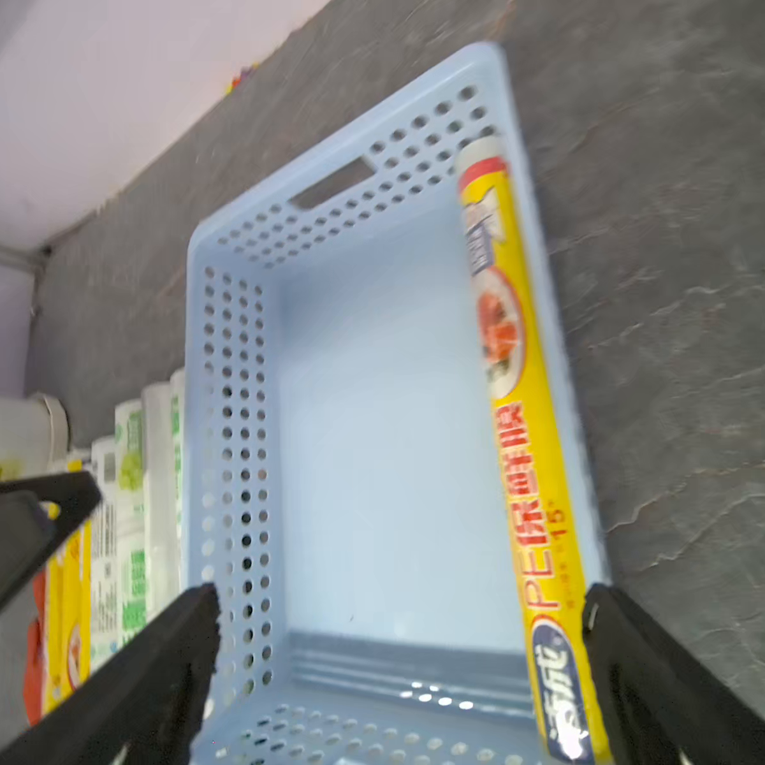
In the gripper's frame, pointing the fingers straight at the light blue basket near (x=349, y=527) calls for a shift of 34mm left and 141mm down.
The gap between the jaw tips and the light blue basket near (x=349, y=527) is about 221mm.
